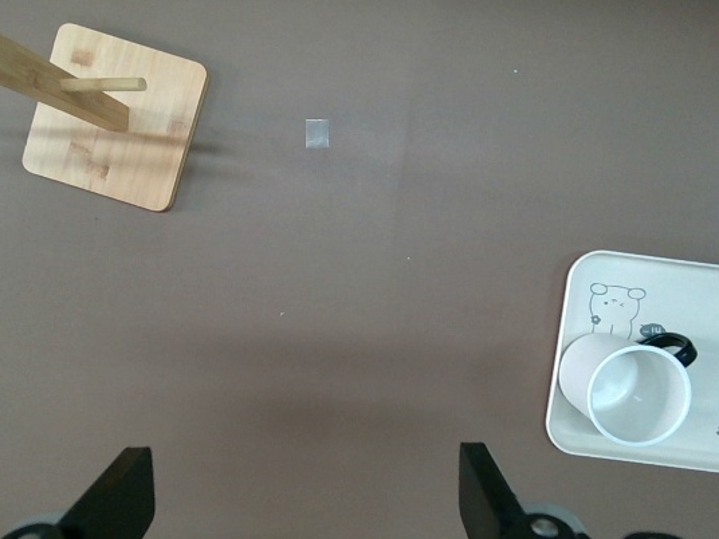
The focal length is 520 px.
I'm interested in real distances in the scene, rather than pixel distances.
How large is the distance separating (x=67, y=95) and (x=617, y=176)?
52.9 cm

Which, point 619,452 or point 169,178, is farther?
point 619,452

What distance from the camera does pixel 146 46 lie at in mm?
527

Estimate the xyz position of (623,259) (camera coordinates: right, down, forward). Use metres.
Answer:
(0.278, -0.011, 0.555)

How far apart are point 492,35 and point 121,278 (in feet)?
1.528

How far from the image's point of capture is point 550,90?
0.544 meters

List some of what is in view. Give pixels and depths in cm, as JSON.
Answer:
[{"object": "cup", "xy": [633, 393], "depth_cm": 56.0}]

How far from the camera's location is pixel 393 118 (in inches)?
21.27

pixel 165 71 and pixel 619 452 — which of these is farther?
pixel 619 452

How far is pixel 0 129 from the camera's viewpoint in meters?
0.528

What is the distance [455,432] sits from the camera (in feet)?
1.848

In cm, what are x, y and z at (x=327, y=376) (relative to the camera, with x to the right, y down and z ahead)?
(-3.4, 11.3, 55.5)

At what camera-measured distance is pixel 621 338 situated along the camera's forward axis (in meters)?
0.526

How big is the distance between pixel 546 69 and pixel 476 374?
329 millimetres

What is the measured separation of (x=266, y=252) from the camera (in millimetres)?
545

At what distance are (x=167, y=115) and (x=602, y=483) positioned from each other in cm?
60.7

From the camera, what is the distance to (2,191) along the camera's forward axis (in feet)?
1.747

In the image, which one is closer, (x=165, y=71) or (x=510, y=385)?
(x=165, y=71)
